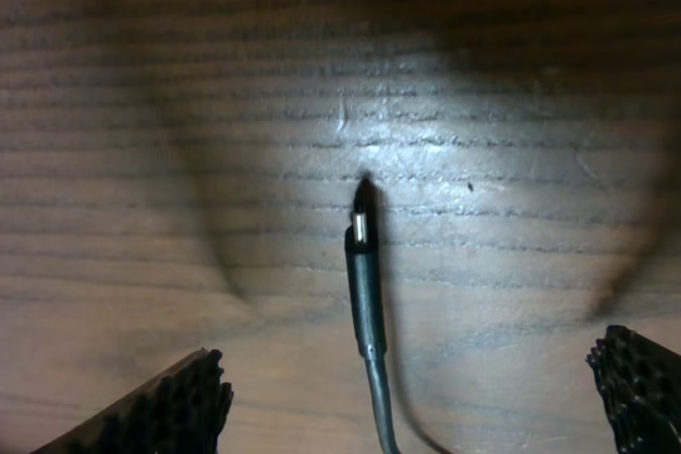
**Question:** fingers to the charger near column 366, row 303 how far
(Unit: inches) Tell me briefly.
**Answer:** 0.9 in.

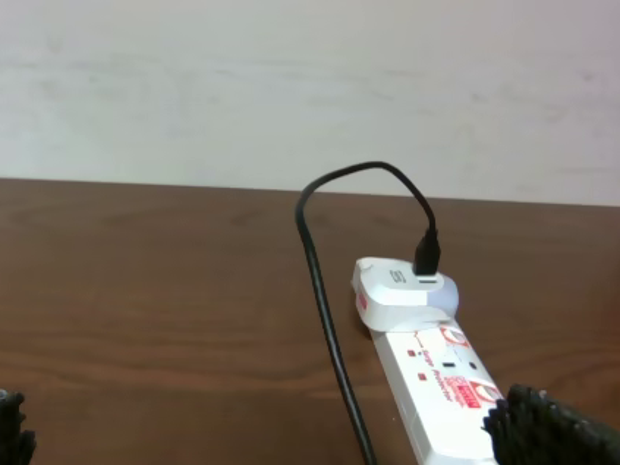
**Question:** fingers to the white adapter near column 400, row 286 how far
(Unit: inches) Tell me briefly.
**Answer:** 10.6 in.

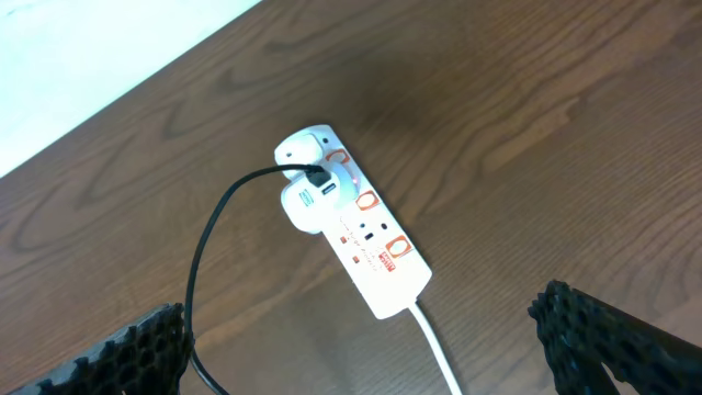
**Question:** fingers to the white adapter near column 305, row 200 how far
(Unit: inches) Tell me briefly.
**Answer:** 9.3 in.

